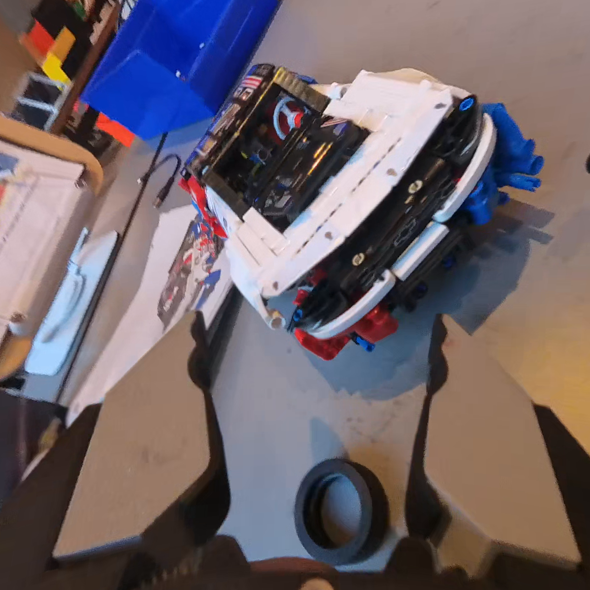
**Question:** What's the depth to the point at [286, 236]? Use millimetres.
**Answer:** 167

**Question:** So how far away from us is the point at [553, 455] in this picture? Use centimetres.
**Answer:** 6.7

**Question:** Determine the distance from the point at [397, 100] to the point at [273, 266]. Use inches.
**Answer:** 3.3

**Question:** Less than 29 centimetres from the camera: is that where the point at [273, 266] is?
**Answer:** yes

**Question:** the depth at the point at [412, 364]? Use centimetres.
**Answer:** 17.2

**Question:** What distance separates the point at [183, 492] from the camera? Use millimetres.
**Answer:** 65

